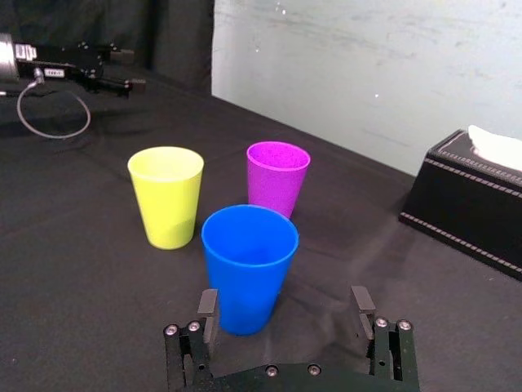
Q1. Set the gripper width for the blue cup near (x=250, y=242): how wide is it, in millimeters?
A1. about 54 millimeters

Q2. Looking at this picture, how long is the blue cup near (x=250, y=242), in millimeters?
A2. about 90 millimeters

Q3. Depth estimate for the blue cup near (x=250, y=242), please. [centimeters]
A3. about 25.2 centimeters

